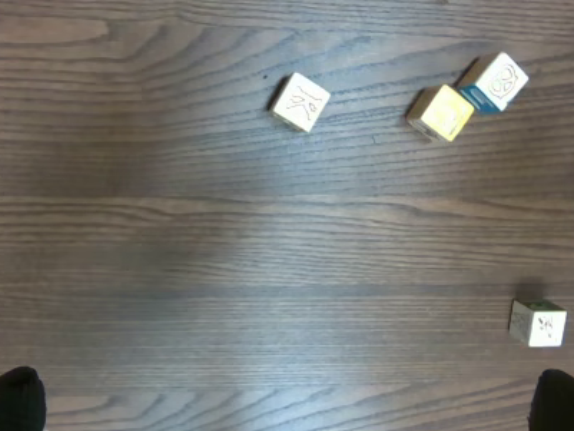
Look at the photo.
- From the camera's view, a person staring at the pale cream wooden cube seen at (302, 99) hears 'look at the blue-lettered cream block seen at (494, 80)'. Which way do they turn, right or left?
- right
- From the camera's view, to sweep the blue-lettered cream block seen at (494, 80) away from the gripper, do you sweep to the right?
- yes
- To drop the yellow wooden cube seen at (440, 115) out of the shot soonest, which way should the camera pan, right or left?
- left
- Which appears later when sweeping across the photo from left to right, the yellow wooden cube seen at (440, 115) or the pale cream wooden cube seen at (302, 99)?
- the yellow wooden cube
